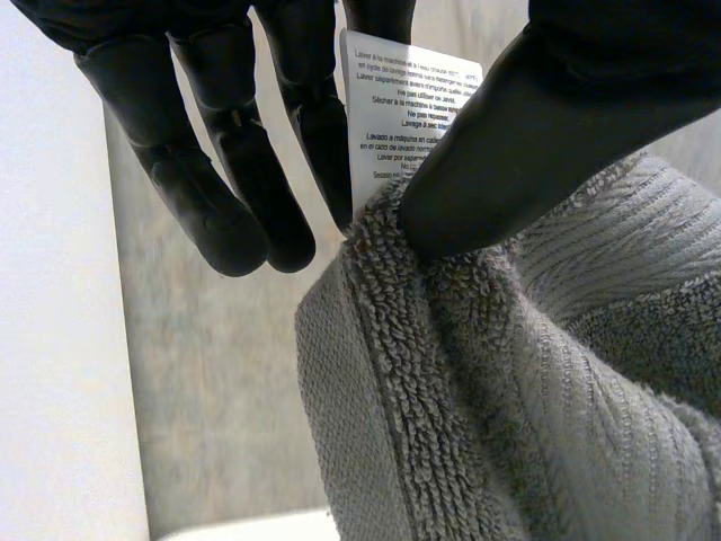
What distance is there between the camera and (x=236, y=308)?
2.180 ft

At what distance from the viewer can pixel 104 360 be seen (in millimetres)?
575

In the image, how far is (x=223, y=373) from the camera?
0.662 metres

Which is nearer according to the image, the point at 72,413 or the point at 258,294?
the point at 72,413

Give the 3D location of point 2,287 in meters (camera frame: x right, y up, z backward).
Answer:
(-0.340, -0.013, -0.415)

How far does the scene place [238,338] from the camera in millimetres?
664

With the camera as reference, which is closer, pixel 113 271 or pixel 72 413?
pixel 72 413

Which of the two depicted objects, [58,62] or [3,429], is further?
[58,62]

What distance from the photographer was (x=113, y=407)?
582 millimetres

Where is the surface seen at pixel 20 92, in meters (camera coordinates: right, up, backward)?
(-0.374, 0.199, -0.481)

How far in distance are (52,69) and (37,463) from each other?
0.463 meters

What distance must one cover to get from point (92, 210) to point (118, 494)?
376mm

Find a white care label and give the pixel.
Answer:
(406, 113)

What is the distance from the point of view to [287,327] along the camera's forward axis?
0.669 m

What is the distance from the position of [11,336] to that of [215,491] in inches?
14.82

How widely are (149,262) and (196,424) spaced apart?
253 mm

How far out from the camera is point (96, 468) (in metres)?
0.527

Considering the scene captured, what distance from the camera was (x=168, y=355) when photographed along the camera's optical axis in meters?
0.658
